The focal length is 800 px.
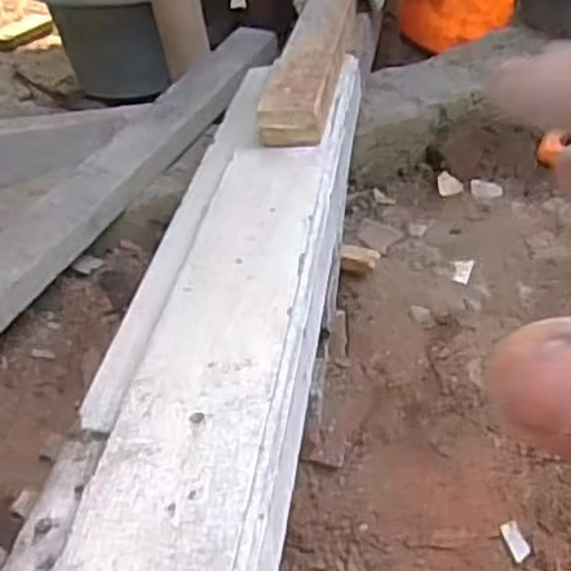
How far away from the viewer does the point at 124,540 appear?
0.405m

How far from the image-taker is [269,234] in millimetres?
633

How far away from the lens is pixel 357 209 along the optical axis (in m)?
0.982

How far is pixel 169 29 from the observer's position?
103.0cm

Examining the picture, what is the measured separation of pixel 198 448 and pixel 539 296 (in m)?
0.581

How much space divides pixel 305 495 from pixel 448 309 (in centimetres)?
27.5

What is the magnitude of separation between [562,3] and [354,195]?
1.377 feet

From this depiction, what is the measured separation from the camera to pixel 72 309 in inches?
30.94

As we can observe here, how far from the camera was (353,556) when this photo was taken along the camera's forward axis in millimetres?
719

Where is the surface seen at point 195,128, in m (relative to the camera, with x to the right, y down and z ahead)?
(-0.103, -0.180, 0.937)

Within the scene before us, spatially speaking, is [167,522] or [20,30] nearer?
[167,522]

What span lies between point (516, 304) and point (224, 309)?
460 millimetres

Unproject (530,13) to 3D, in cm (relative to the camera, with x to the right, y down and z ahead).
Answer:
(35.1, -38.8, 116.2)

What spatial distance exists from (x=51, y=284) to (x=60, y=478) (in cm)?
34.7

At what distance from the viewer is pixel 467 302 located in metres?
0.888

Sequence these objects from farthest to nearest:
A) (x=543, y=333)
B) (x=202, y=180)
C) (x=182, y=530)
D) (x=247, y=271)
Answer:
(x=202, y=180)
(x=247, y=271)
(x=182, y=530)
(x=543, y=333)

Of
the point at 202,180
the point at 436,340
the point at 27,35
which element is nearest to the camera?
the point at 202,180

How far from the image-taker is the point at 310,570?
69.0 cm

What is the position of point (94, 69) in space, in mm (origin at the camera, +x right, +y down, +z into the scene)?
(-296, -336, 1279)

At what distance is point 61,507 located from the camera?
1.453ft

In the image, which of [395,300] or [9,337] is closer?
[9,337]

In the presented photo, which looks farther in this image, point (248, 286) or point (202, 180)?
point (202, 180)

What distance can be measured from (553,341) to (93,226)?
71.0 centimetres
